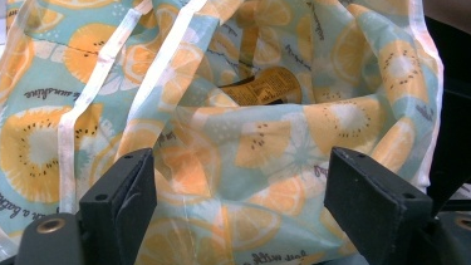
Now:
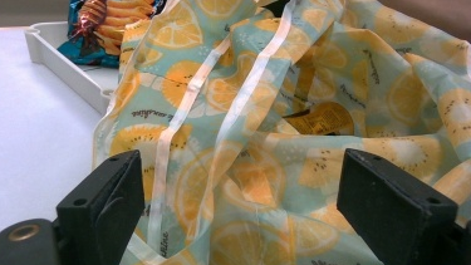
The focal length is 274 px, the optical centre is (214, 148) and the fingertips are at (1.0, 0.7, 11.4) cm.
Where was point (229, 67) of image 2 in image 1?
[153, 30]
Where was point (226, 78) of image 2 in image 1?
[148, 43]
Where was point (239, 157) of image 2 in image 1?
[163, 140]
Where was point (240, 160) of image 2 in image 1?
[166, 143]
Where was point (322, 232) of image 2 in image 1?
[261, 220]
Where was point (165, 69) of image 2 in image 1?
[67, 35]
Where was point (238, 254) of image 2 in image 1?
[167, 256]
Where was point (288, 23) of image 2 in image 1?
out of view
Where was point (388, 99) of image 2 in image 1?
[333, 57]
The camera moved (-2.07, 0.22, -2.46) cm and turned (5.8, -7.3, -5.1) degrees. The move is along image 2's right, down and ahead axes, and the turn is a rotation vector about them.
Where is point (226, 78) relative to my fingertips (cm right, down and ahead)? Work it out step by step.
Match in image 1: (148, 43)
Lens distortion: small
With the camera's turn undone = (148, 43) rotated by (-5.8, 7.3, 5.1) degrees = (193, 72)
Disparity in x = 193 - 226 = -33 px
Pixels from centre = 193 - 214 = -21 px
Depth = (focal length × move right - pixels from centre × move ahead) / disparity = (274 × (-2.07) - (-21) × (-2.46)) / (-33) = (-567.18 - 51.66) / (-33) = -618.84 / (-33) = 18.8 cm
Right of the camera = (x - centre x) × depth / focal length = (226 - 214) × 18.8 / 274 = 0.8 cm
Down from the camera = (y - centre y) × depth / focal length = (78 - 148) × 18.8 / 274 = -4.8 cm
Offset = (right, down, depth) - fingertips = (0.8, -4.8, 18.8) - (1.0, 0.7, 11.4) = (-0.2, -5.5, 7.4) cm
Between the fingers? no
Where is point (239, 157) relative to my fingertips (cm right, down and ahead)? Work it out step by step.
Match in image 1: (163, 140)
Lens distortion: small
With the camera's turn undone = (163, 140) rotated by (-5.8, 7.3, 5.1) degrees = (198, 165)
Disparity in x = 198 - 239 = -41 px
Pixels from centre = 198 - 214 = -16 px
Depth = (focal length × move right - pixels from centre × move ahead) / disparity = (274 × (-2.07) - (-16) × (-2.46)) / (-41) = (-567.18 - 39.36) / (-41) = -606.54 / (-41) = 14.8 cm
Right of the camera = (x - centre x) × depth / focal length = (239 - 214) × 14.8 / 274 = 1.4 cm
Down from the camera = (y - centre y) × depth / focal length = (157 - 148) × 14.8 / 274 = 0.5 cm
Offset = (right, down, depth) - fingertips = (1.4, 0.5, 14.8) - (1.0, 0.7, 11.4) = (0.4, -0.2, 3.4) cm
Between the fingers? no
